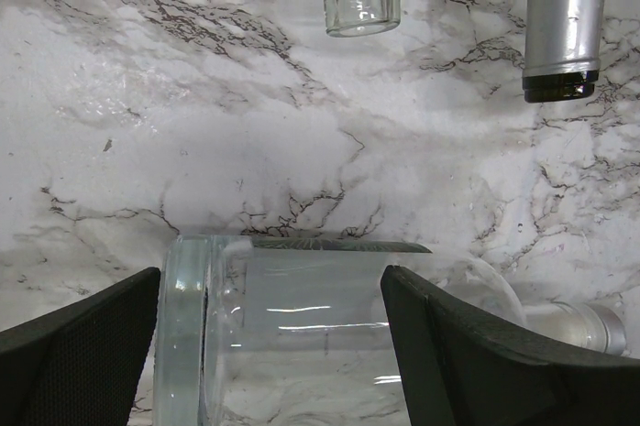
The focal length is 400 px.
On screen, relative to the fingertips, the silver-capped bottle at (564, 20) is higher.
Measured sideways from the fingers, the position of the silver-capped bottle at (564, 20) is 12.1 centimeters to the right.
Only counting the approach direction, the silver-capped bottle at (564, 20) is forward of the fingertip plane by 8.8 centimeters.
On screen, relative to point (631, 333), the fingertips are higher.
